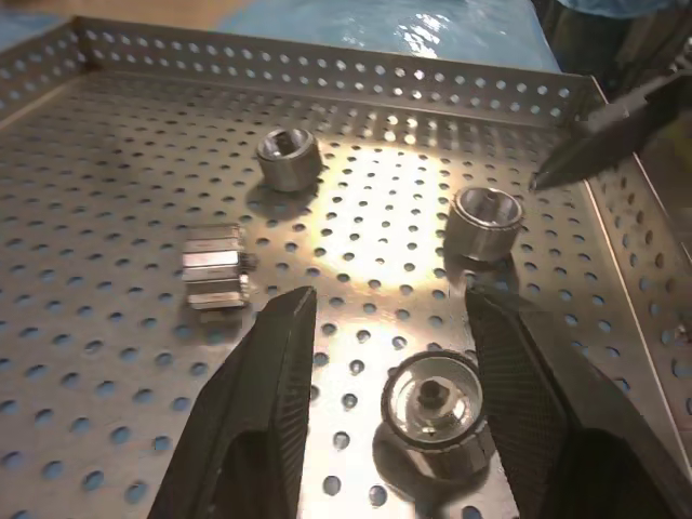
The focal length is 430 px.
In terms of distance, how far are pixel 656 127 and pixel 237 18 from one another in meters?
0.443

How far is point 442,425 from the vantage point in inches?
5.29

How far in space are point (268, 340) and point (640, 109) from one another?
0.174 meters

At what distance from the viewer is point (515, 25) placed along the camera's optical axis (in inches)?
18.55

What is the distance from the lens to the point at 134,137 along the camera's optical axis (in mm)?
292

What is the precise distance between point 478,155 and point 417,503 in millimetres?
225

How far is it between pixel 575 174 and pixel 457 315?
81 mm

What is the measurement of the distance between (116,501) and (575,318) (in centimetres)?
19.6

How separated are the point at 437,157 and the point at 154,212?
18.1 centimetres

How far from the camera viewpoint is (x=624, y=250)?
0.710 feet

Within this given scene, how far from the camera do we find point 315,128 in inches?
12.11

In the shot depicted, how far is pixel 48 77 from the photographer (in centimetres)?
33.2

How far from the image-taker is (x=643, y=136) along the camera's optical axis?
17.1 centimetres

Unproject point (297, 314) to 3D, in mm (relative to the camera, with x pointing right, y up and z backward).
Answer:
(-10, -10, -86)

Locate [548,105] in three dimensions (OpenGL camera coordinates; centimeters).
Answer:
(15.4, 12.0, -31.7)

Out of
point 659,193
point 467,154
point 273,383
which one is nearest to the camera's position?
point 273,383

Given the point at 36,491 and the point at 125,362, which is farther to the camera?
the point at 125,362

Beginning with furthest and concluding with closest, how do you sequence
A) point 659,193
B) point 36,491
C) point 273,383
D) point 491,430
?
1. point 659,193
2. point 36,491
3. point 491,430
4. point 273,383

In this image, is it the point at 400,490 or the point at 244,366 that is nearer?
the point at 244,366

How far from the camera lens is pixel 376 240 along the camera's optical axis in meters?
0.228

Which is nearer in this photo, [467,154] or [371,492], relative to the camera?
[371,492]

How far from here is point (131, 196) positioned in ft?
0.807

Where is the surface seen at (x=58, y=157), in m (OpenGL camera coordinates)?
(-0.187, 0.070, -0.274)
